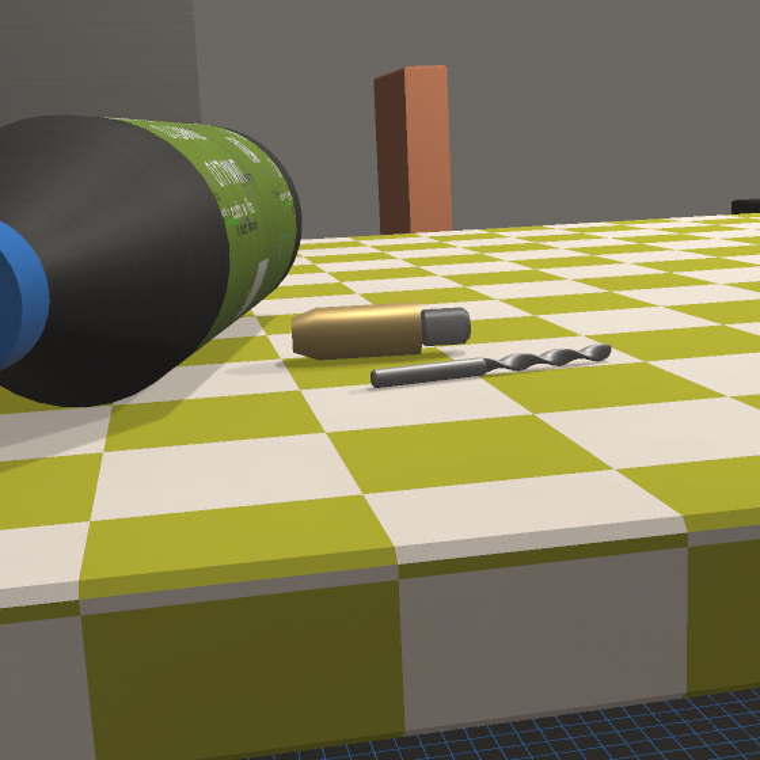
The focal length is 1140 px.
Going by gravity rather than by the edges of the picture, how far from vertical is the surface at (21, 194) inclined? Approx. 61 deg.
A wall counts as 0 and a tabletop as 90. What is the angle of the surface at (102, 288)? Approx. 6 deg.
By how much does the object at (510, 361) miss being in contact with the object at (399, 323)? Approx. 3 centimetres.
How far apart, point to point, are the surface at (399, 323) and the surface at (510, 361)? Approx. 4 centimetres.
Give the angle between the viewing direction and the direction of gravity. Approx. 79 deg.
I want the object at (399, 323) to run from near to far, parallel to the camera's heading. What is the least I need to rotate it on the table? Approx. 86 deg.
